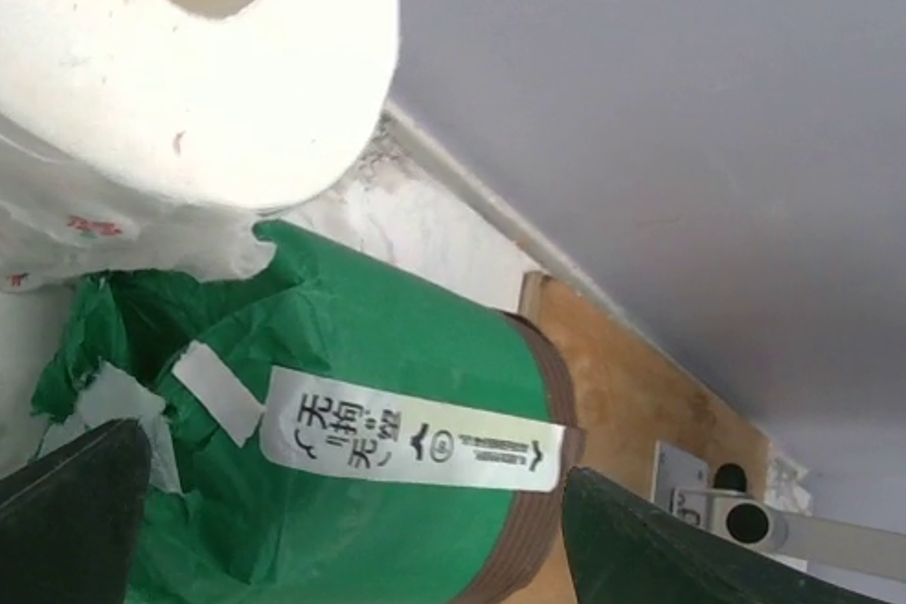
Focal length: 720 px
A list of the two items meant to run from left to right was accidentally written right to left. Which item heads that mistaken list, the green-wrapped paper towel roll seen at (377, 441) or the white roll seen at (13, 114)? The green-wrapped paper towel roll.
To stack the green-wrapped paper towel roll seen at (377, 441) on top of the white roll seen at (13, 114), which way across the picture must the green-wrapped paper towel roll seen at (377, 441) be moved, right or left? Left.
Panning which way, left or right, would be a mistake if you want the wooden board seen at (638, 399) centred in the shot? Left.
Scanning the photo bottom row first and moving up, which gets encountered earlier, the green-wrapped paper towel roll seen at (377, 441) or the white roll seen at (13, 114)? The green-wrapped paper towel roll.
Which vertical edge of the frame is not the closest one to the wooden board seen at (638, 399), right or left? Left.
